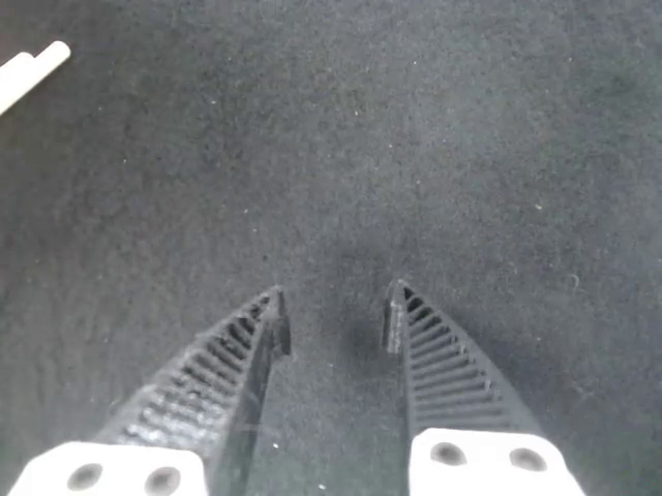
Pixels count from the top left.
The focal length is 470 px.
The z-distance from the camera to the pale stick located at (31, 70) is 159 mm.
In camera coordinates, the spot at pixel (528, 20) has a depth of 150 mm.
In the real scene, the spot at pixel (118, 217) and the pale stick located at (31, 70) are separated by 60 mm, point to point.
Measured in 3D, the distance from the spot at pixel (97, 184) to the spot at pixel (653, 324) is 176 mm.
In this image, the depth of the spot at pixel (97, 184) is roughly 155 mm.
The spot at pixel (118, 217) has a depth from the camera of 153 mm.
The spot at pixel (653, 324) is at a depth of 137 mm.
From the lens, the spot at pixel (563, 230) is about 142 mm away.
